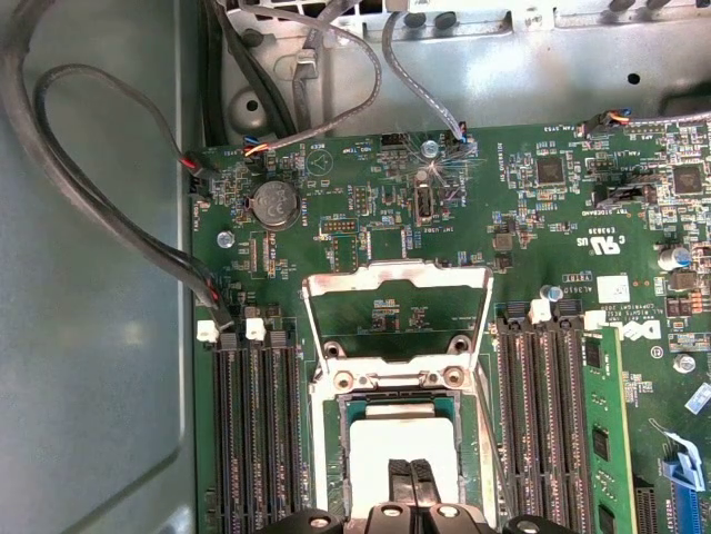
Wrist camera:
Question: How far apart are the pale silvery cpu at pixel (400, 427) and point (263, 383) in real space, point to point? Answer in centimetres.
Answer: 6.1 cm

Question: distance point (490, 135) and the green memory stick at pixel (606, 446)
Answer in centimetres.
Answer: Roughly 13.5 cm in a straight line.

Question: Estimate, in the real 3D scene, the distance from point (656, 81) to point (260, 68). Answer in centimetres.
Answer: Somewhere around 19.2 cm.

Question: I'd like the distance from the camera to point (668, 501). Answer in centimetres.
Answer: 18.2 cm, roughly.

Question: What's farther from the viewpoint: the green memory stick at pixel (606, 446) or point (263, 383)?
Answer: Point (263, 383) lies farther out.

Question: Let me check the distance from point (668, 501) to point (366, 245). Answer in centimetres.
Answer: Looks like 16.6 cm.

